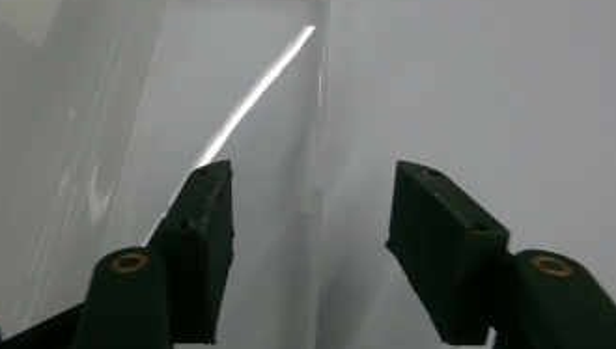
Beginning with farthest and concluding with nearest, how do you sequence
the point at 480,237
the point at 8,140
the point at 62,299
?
the point at 8,140 > the point at 62,299 > the point at 480,237

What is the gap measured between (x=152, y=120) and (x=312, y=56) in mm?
66

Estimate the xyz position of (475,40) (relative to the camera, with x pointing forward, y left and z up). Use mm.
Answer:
(163, -65, 53)

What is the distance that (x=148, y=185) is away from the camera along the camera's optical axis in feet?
0.451

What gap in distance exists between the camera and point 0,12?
0.541 ft

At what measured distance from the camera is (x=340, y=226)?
13.3 cm

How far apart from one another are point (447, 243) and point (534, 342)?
0.073 ft

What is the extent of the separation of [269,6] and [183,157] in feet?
0.249

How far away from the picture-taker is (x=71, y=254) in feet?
0.419

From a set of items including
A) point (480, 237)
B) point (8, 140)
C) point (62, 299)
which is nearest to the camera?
point (480, 237)

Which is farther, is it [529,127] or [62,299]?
[529,127]

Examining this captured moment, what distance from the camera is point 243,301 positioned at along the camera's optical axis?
0.405 feet

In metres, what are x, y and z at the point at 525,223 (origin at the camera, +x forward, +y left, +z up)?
(0.134, -0.069, -0.015)

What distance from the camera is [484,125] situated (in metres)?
0.148

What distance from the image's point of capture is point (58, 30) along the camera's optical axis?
6.44 inches

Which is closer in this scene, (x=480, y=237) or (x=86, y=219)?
(x=480, y=237)

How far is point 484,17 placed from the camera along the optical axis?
168 mm

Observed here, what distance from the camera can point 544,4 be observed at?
0.561 feet

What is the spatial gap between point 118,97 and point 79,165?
0.030 m

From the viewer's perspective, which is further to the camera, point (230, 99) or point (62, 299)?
point (230, 99)

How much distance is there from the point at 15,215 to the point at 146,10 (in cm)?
9.8

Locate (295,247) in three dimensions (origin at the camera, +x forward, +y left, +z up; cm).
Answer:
(13.0, 0.4, -2.3)

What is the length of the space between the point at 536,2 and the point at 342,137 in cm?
10.3
